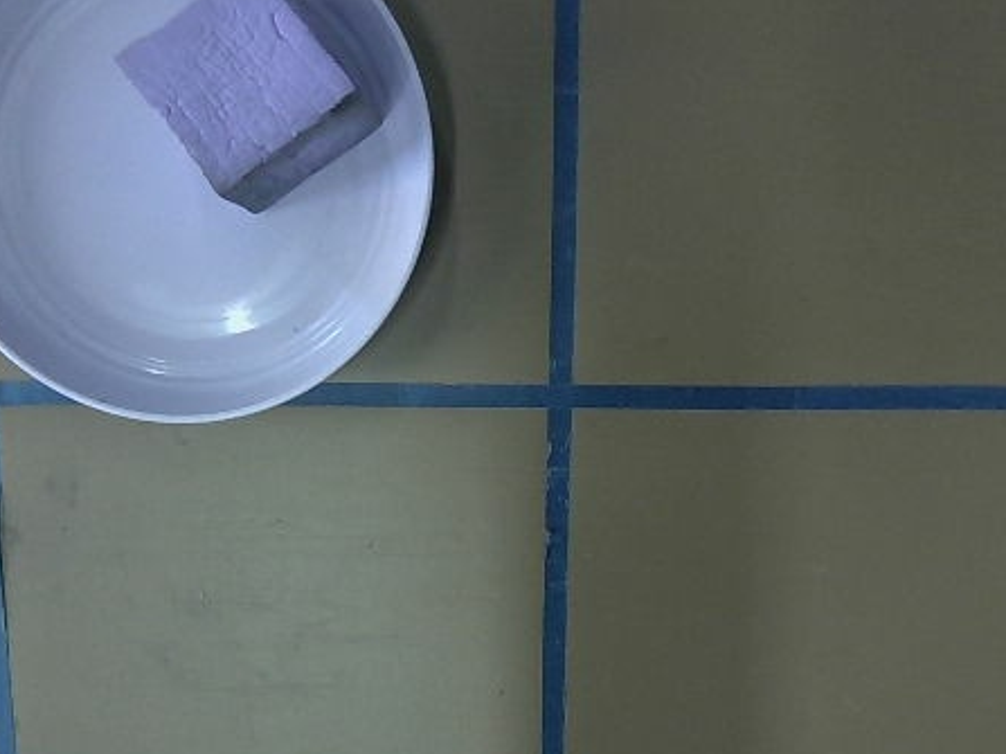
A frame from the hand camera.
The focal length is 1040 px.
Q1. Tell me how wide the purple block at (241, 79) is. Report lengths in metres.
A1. 0.057 m

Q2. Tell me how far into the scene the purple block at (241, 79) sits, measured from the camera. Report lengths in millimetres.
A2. 350 mm

